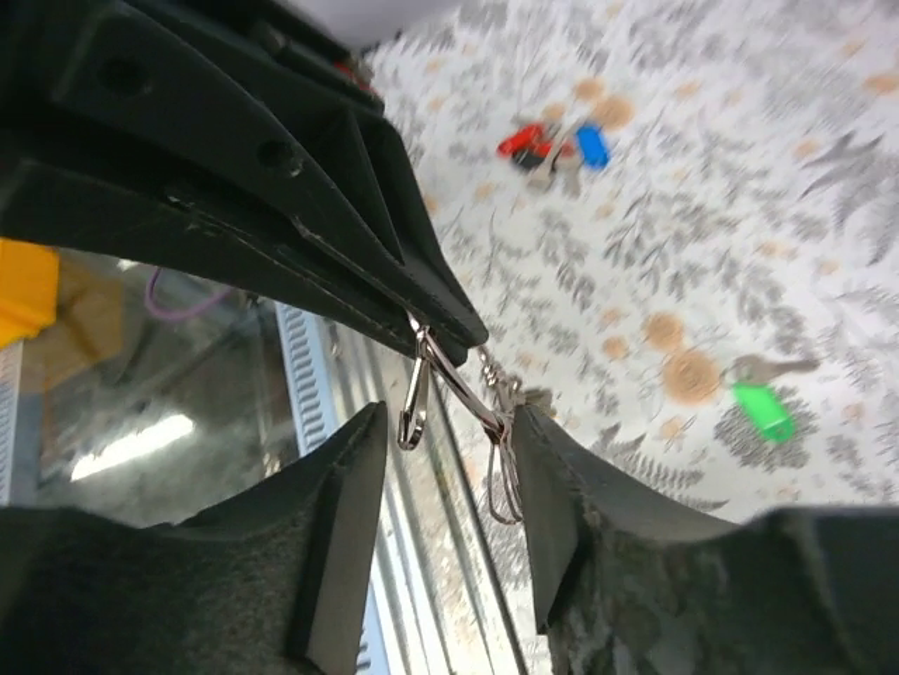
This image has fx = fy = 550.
[INFO] the blue key located at x=592, y=141–the green key located at x=760, y=404 distance (m): 0.27
[INFO] the green key located at x=760, y=404 length (m): 0.04
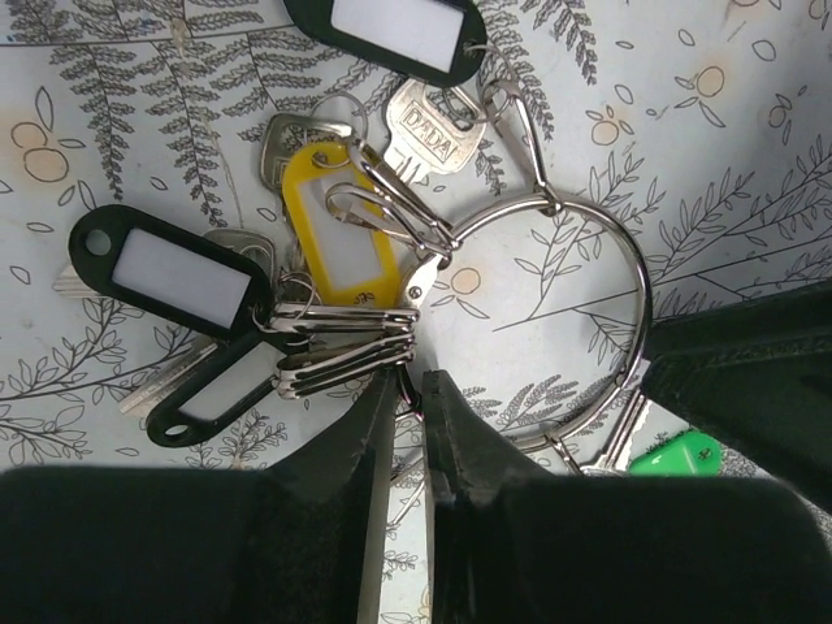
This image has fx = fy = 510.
[INFO] the black tag located at x=99, y=237–the green key located at x=694, y=454 distance (m): 0.20
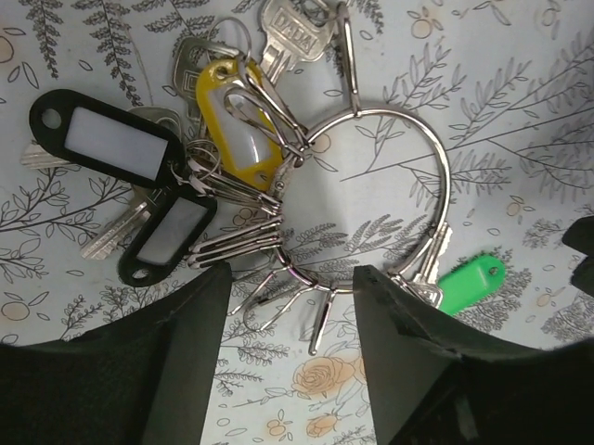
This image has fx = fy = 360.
[INFO] the yellow tag located at x=251, y=157–the green key located at x=465, y=286 distance (m): 0.13
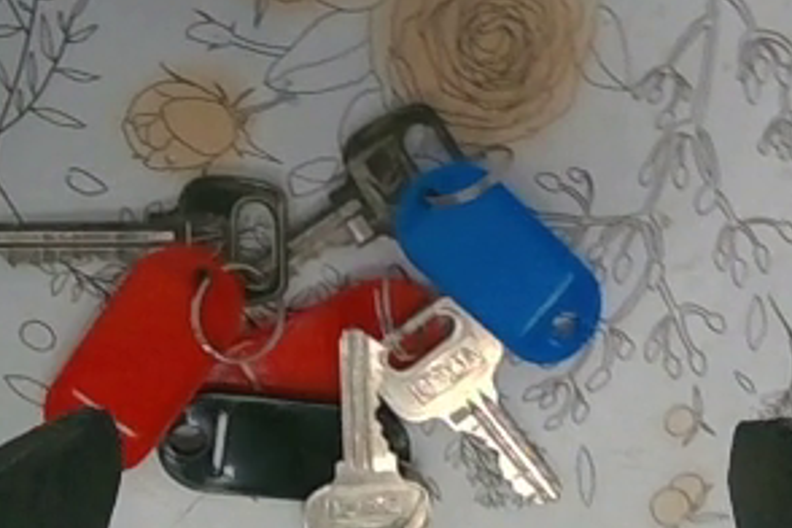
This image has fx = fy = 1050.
[INFO] the red key located at x=136, y=365–the blue tag located at x=483, y=249 distance (m): 0.07
